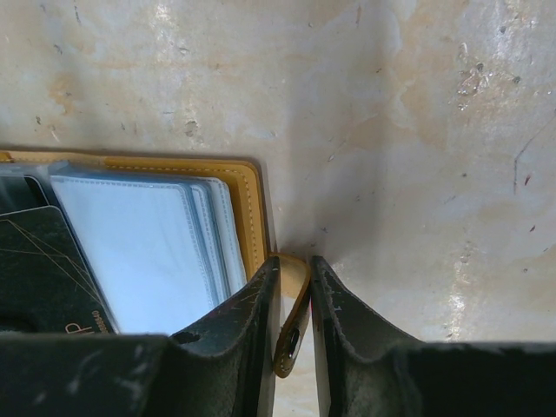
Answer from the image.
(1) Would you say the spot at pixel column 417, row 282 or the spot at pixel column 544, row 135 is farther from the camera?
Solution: The more distant is the spot at pixel column 417, row 282.
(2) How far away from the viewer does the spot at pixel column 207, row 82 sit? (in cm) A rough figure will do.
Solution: 12 cm from the camera.
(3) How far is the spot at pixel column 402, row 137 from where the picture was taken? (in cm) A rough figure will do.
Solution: That's 11 cm.
